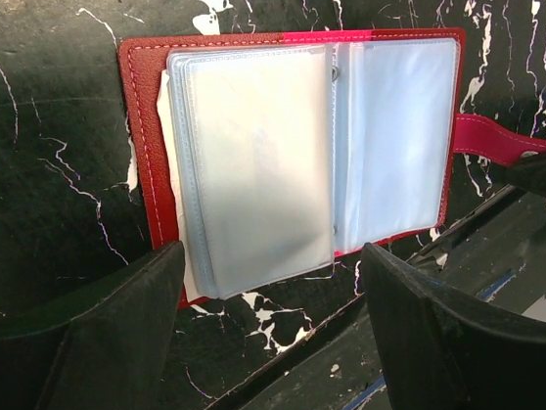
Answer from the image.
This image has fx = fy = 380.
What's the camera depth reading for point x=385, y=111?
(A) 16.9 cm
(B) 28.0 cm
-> A
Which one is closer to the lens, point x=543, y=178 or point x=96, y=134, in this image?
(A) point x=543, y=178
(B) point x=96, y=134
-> B
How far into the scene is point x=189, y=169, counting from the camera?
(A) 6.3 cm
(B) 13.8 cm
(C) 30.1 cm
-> B
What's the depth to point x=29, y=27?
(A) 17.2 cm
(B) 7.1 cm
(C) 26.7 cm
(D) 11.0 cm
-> D
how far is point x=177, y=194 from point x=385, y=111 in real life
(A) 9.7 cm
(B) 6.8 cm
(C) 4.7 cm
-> A
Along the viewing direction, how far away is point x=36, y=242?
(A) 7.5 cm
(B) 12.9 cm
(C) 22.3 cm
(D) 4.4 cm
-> B
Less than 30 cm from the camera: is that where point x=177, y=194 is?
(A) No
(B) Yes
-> B
